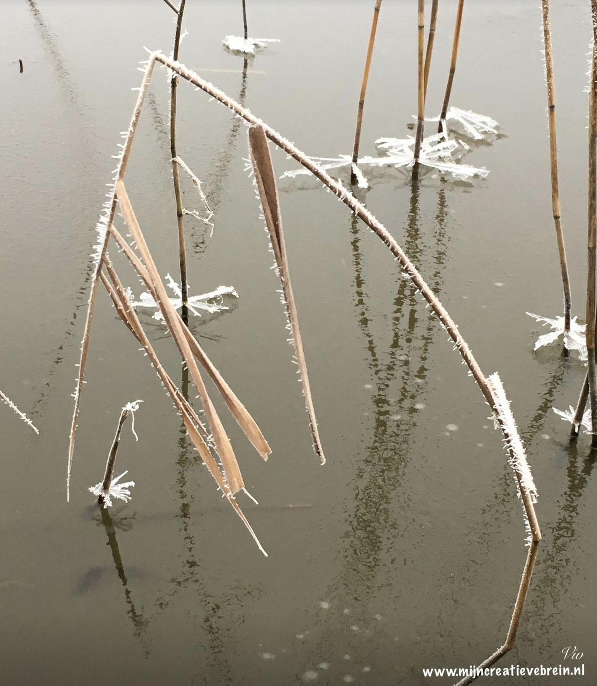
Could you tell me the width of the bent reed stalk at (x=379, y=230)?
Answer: 0.7cm
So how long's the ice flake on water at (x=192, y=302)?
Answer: 14.1cm
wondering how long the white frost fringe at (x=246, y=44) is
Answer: 11.6cm
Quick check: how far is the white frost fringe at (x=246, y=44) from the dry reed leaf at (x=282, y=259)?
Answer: 158.6cm
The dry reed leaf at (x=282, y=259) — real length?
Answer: 23.0cm
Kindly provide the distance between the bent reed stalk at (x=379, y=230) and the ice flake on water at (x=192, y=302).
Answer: 69.4cm
